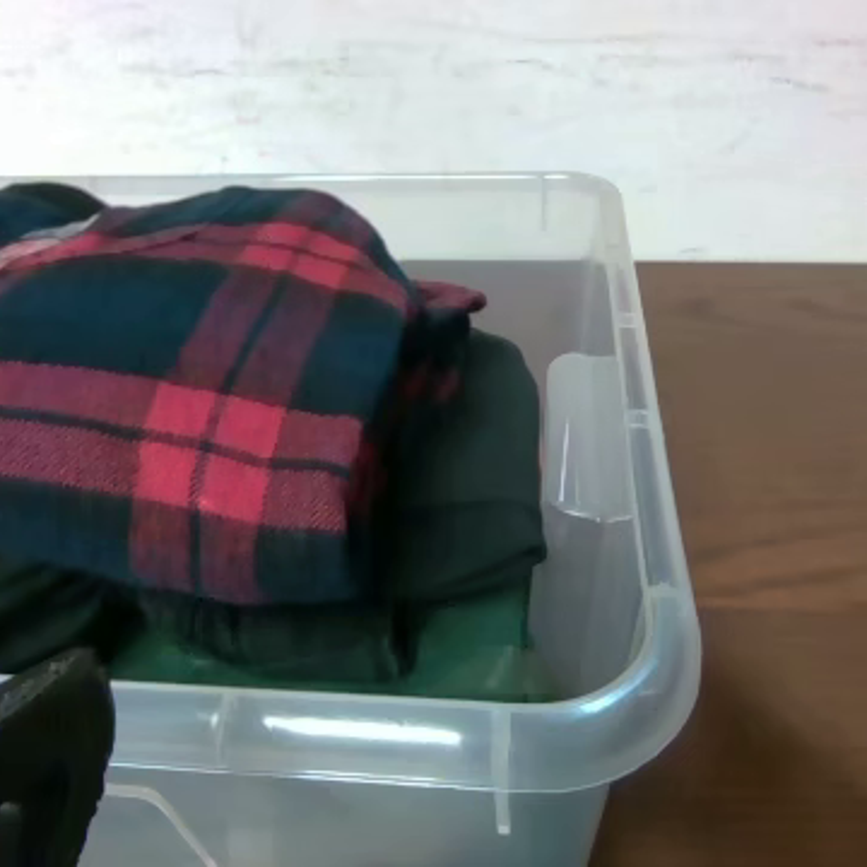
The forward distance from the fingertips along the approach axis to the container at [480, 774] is 0.018 meters.
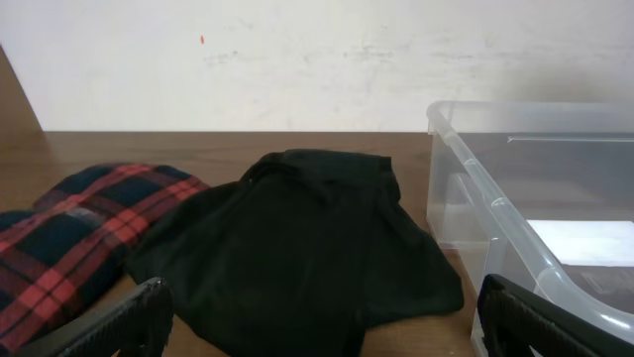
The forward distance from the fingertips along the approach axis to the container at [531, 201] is 0.272 meters.
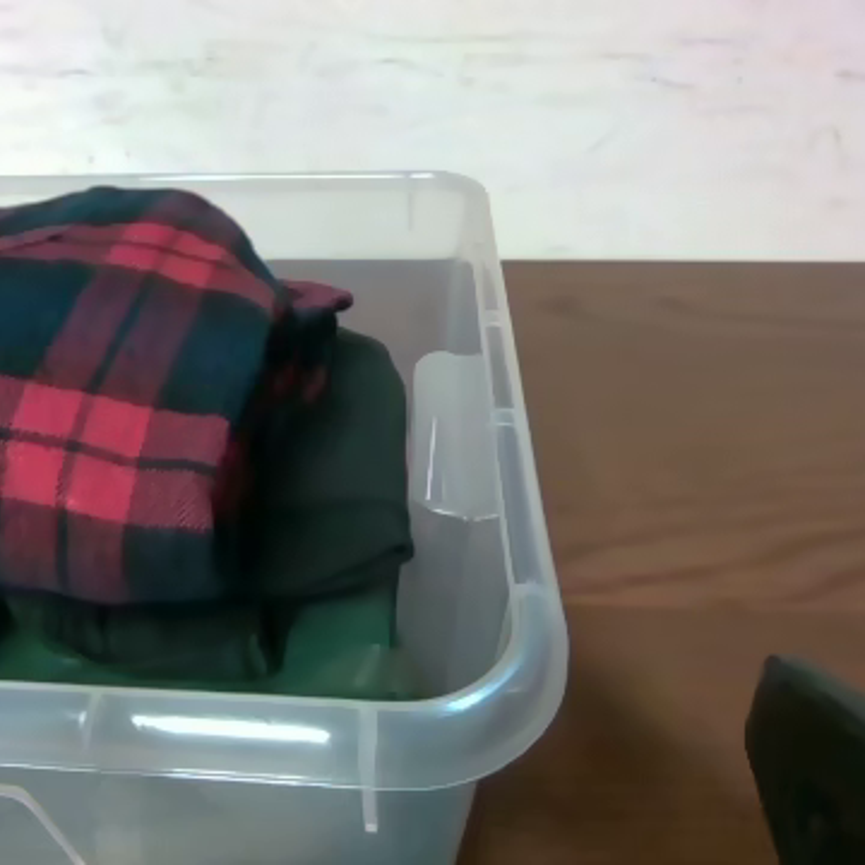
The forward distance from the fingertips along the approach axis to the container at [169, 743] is 0.021 meters.
